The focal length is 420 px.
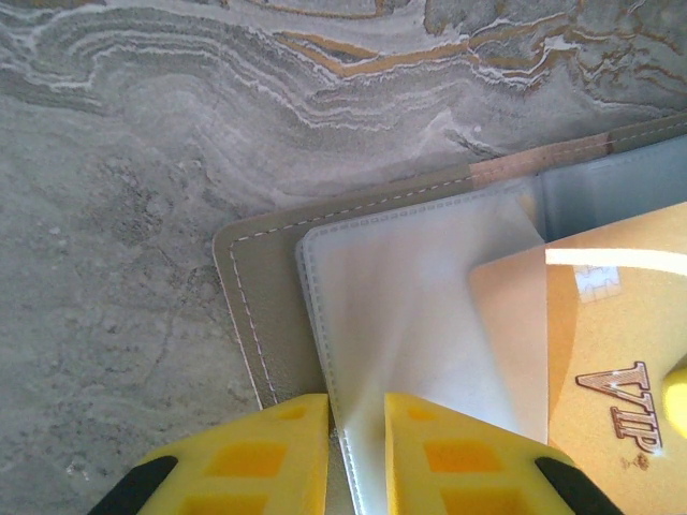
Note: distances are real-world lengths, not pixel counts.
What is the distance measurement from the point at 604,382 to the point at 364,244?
0.072m

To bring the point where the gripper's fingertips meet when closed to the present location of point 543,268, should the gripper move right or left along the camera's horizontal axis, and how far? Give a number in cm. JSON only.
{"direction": "right", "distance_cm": 4.6}

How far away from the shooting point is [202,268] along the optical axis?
0.278ft

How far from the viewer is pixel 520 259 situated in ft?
0.328

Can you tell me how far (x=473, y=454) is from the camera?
6.9 centimetres

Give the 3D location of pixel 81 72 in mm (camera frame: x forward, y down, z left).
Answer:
(74, -33, 47)

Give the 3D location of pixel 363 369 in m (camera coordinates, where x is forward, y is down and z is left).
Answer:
(0.093, 0.025, -0.003)

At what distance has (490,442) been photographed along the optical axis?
6.8cm

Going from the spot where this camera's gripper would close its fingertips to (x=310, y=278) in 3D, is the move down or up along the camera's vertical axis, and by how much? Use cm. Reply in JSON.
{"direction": "up", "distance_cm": 3.1}

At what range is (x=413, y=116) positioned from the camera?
0.313ft

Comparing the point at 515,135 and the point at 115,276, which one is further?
the point at 515,135

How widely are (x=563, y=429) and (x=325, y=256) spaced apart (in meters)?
0.078

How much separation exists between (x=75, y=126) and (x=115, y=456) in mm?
64

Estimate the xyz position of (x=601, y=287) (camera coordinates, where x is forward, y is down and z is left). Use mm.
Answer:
(101, 7, -61)

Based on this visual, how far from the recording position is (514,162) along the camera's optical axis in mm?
106

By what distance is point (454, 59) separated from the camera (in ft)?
0.318

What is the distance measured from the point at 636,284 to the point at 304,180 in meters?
0.082

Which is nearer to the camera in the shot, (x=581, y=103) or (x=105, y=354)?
(x=105, y=354)

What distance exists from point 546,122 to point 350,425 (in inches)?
3.51

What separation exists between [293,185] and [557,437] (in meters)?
0.093

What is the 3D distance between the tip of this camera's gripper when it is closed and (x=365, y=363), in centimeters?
1.2

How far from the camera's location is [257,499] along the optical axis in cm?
5.7

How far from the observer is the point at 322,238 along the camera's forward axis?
9.0cm

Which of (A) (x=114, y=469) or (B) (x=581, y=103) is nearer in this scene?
(A) (x=114, y=469)

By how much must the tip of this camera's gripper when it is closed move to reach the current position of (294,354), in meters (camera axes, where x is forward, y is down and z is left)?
(0.000, -0.014, 0.013)
